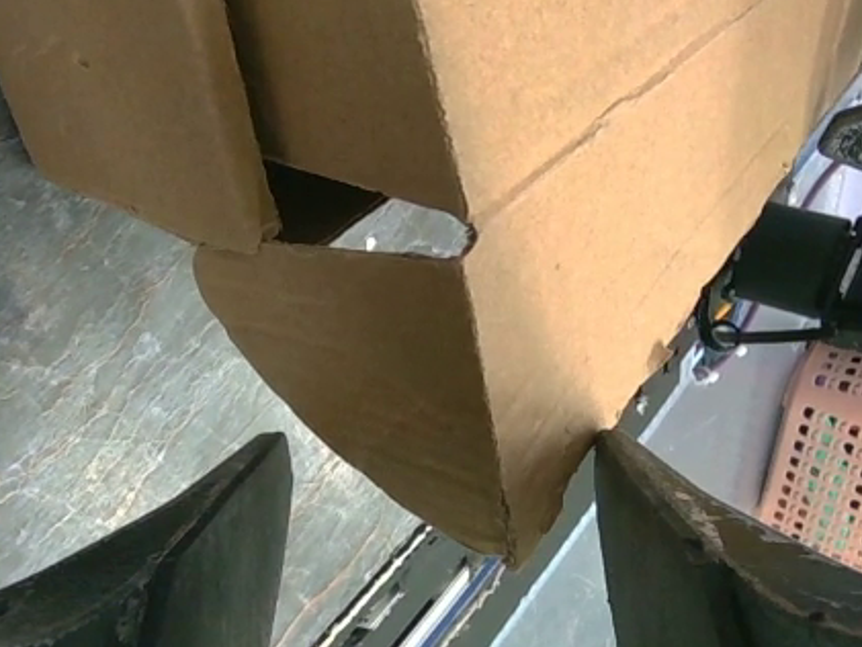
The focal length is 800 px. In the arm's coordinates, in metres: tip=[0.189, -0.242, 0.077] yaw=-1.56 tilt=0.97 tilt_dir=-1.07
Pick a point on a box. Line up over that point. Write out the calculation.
Box: at (580, 56)
Spot straight below the gripper: (431, 445)
Error right in the picture ≈ 0.006 m
Error up in the picture ≈ 0.070 m
Picture right, in the arm's axes = (cos(yaw), sin(yaw)) = (cos(-1.56), sin(-1.56)) = (0.011, -1.000)
Picture up, in the arm's axes = (-sin(yaw), cos(yaw)) = (1.000, 0.011)
Move = error right × picture right + error up × picture up = 0.006 × (0.011, -1.000) + 0.070 × (1.000, 0.011) = (0.070, -0.005) m
New position = tip + move = (0.189, -0.242) + (0.070, -0.005) = (0.259, -0.247) m
Distance to move = √(0.070² + (-0.005)²) = 0.070 m
Lined up before the move (within 0.02 m)? 0.070 ≥ 0.02, so no
